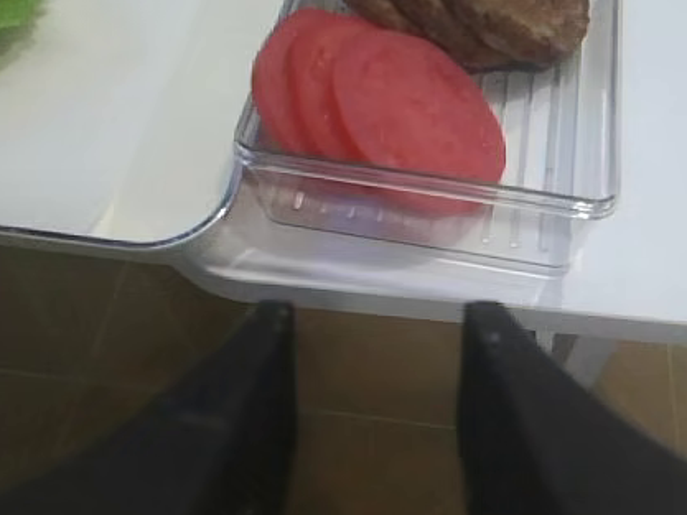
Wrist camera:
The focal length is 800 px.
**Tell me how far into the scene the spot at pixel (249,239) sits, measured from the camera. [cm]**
The depth is 31.5 cm.

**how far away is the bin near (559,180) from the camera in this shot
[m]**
It's about 0.326 m away.

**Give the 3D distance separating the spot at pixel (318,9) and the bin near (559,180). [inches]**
Around 4.7 in.

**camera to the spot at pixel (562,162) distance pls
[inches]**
The depth is 13.0 in.

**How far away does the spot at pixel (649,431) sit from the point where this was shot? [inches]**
43.6 in or so.

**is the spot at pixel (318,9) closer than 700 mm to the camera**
yep

